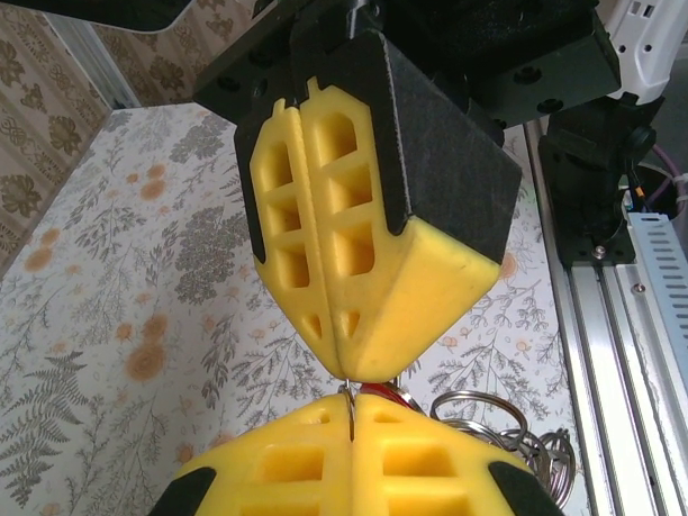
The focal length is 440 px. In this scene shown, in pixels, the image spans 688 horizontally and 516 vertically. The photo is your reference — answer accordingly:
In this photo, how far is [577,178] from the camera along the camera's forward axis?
45.3 centimetres

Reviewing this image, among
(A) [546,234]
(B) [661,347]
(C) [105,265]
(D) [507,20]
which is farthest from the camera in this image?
(C) [105,265]

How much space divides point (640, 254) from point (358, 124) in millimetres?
480

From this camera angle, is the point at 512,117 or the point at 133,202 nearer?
the point at 512,117

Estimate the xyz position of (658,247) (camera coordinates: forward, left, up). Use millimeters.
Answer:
(456, -330, 11)

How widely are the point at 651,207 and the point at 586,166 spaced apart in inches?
4.80

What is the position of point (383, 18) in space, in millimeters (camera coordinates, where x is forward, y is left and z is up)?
(92, -8, 51)

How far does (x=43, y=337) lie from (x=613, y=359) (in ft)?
2.052

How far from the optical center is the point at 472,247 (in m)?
0.093

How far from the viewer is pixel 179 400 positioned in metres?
0.448

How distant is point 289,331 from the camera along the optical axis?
474mm

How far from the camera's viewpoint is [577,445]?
0.363 m

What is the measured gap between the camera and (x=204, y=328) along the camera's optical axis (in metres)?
0.495

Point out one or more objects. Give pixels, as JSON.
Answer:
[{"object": "red key", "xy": [381, 391]}, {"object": "thin silvery keyring", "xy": [351, 408]}]

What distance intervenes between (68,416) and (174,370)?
120 millimetres

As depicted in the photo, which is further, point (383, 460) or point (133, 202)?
point (133, 202)

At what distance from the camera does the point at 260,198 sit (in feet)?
0.354

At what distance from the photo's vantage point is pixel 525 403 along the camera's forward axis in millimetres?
390
